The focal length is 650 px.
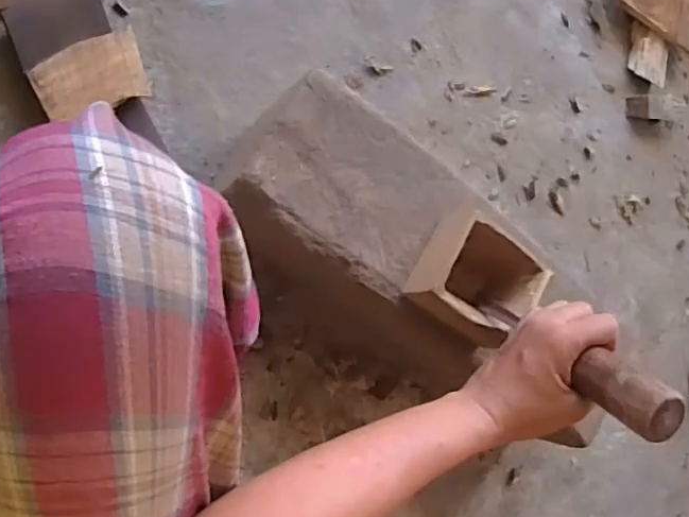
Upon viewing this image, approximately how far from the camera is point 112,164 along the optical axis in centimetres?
19.0

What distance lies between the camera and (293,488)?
1.037ft

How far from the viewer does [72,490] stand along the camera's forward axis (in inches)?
7.48

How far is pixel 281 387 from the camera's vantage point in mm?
677

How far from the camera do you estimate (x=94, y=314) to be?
17.7 cm

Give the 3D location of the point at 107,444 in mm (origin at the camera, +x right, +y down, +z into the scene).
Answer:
(-76, 57, 191)

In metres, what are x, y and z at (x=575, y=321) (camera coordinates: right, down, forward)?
(0.157, 0.041, 0.423)

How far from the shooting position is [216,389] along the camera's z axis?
244mm

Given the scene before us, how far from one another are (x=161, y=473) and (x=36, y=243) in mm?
97

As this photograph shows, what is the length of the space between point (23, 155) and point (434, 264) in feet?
1.428

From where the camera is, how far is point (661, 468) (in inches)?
35.53

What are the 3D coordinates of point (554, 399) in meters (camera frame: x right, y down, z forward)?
(0.140, 0.093, 0.413)

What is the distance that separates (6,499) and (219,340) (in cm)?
9.4

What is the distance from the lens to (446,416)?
15.84 inches

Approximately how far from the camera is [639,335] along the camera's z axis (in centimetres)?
90.7
